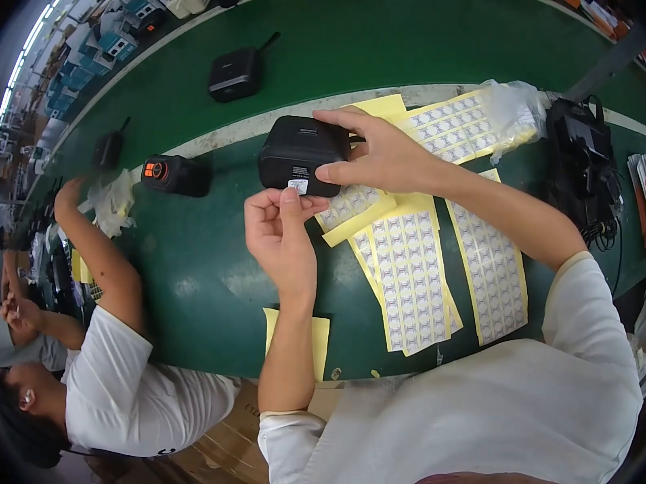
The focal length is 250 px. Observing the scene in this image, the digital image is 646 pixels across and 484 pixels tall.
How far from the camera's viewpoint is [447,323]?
0.30 m

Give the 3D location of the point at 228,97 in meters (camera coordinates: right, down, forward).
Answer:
(-0.163, -0.248, 0.352)

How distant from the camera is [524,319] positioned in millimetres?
274

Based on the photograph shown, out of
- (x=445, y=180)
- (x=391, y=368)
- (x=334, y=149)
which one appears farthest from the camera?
(x=391, y=368)

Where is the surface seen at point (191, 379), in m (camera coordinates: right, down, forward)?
(-0.331, 0.346, 0.490)

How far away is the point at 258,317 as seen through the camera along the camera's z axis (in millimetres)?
367

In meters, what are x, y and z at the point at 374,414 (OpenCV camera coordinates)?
(0.069, 0.234, 0.272)

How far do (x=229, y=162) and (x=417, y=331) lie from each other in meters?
0.39

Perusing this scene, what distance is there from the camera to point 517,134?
255 mm

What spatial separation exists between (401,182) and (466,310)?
22.4 centimetres

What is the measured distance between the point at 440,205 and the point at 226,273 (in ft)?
1.10

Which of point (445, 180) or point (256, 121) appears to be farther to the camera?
point (256, 121)

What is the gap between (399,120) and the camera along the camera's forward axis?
0.30 m

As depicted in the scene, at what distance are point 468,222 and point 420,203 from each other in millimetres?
75

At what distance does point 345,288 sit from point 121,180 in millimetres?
517

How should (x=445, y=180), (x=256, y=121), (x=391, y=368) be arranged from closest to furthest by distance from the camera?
(x=445, y=180) < (x=391, y=368) < (x=256, y=121)

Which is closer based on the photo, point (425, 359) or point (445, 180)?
point (445, 180)

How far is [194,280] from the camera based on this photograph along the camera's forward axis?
0.38 m

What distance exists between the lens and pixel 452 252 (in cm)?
30.5

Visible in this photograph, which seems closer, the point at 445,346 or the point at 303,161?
the point at 303,161

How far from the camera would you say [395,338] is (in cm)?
31.9

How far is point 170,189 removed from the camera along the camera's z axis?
30.1 cm

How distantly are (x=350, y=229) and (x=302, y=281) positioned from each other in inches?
3.47
